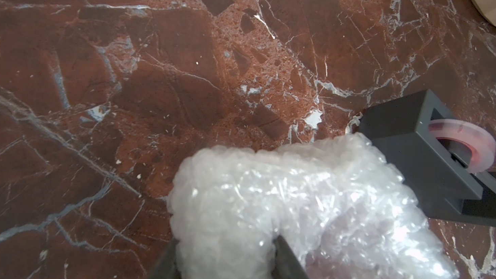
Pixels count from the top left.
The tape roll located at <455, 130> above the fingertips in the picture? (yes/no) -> yes
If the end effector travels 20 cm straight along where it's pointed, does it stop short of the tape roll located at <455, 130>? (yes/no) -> no
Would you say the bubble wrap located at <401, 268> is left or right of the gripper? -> right
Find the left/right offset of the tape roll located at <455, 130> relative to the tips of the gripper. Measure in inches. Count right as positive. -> 6.8
